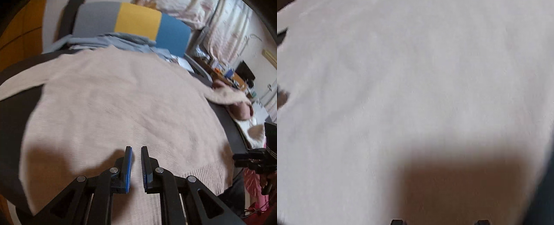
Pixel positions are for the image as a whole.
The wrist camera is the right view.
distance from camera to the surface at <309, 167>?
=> Maybe 21.1 cm.
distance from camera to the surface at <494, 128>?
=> Maybe 15.8 cm.
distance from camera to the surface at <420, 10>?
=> Maybe 27.0 cm.
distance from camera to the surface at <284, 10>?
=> Maybe 58.8 cm.
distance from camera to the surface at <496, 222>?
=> Maybe 12.9 cm.
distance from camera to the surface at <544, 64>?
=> Maybe 17.0 cm.
